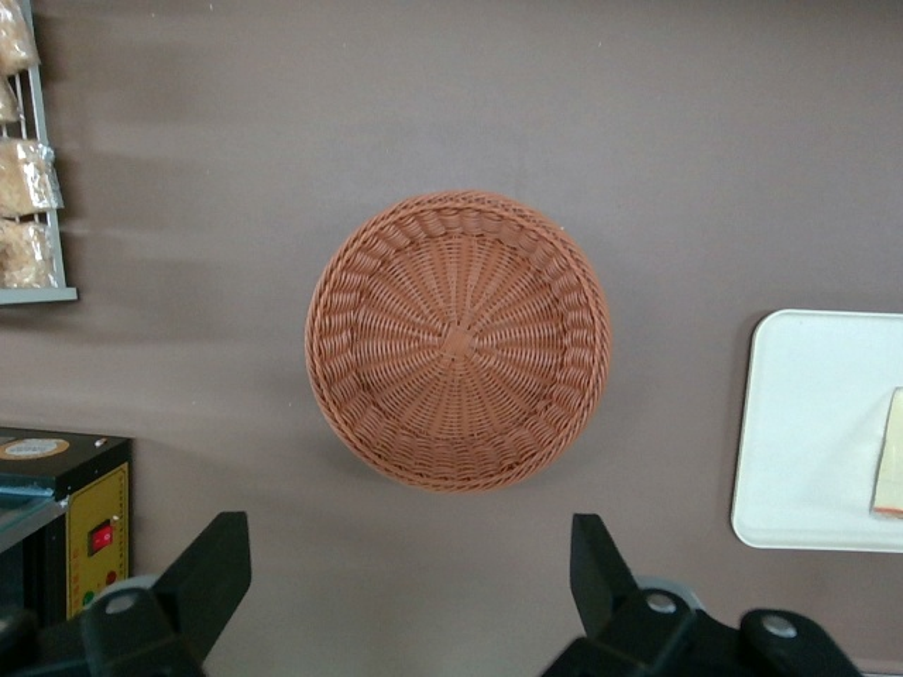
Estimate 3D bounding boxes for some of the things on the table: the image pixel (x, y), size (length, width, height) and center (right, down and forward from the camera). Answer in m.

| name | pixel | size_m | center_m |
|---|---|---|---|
| brown wicker basket | [456, 340] | [0.282, 0.282, 0.061] | [0.008, 0.005, 0.550] |

